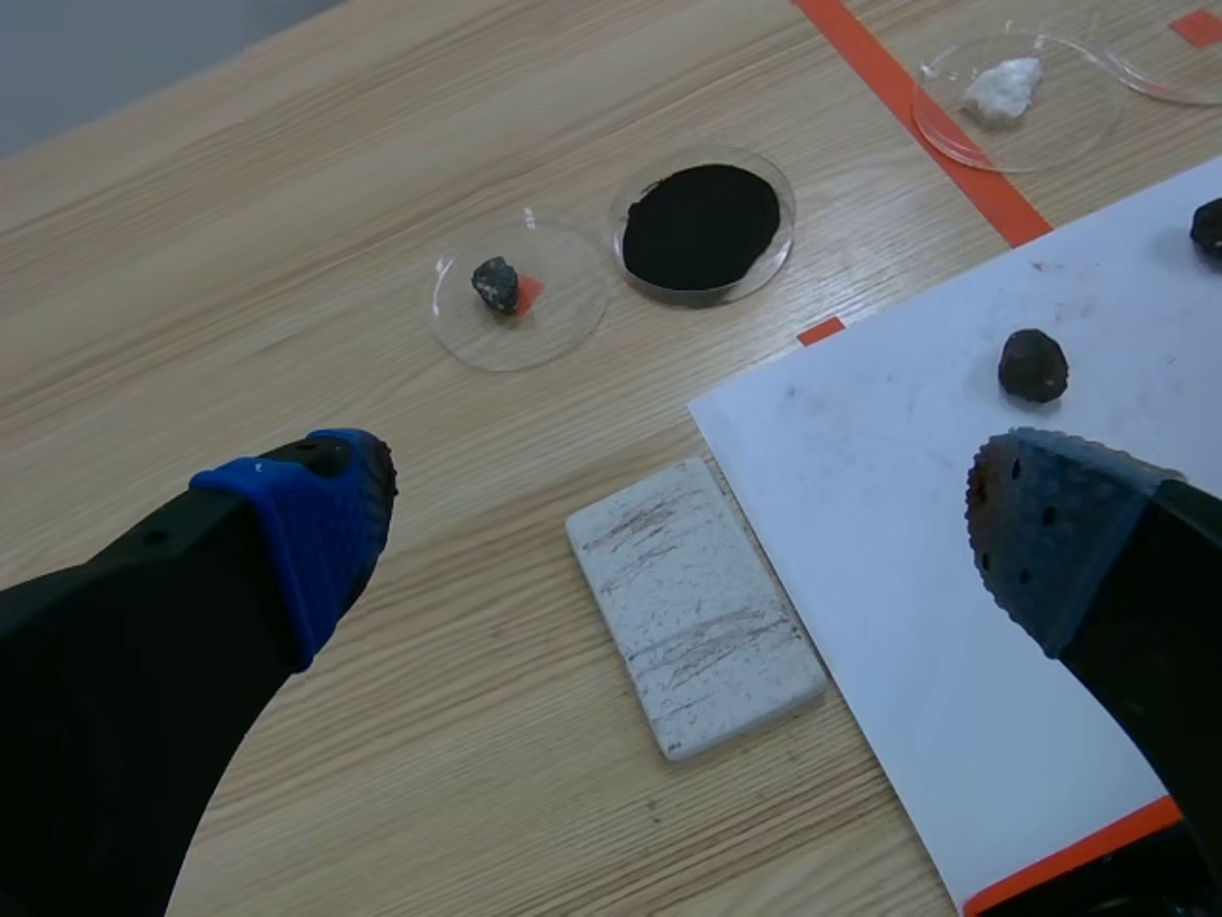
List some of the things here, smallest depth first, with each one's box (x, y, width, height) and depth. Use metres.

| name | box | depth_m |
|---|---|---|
| black rock | [999, 329, 70, 74] | 0.285 |
| white paper sheet | [691, 160, 531, 746] | 0.300 |
| white mineral chunk | [962, 57, 79, 71] | 0.345 |
| black rock | [472, 256, 47, 61] | 0.347 |
| clear petri dish | [913, 32, 212, 140] | 0.351 |
| black powder | [622, 164, 159, 126] | 0.358 |
| clear petri dish | [430, 208, 187, 163] | 0.363 |

